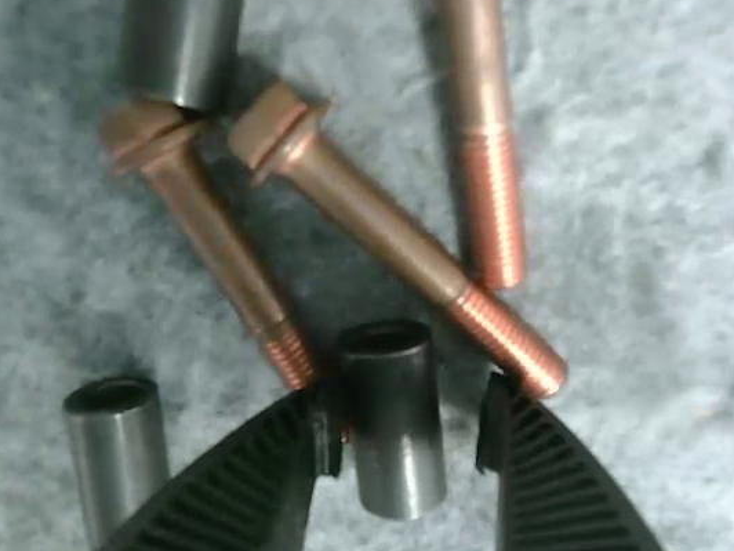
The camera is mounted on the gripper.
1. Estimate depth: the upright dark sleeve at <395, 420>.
10.9 centimeters from the camera.
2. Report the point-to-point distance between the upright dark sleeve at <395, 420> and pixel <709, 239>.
That's roughly 6.4 centimeters.
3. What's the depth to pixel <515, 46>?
10.3 centimeters or so.
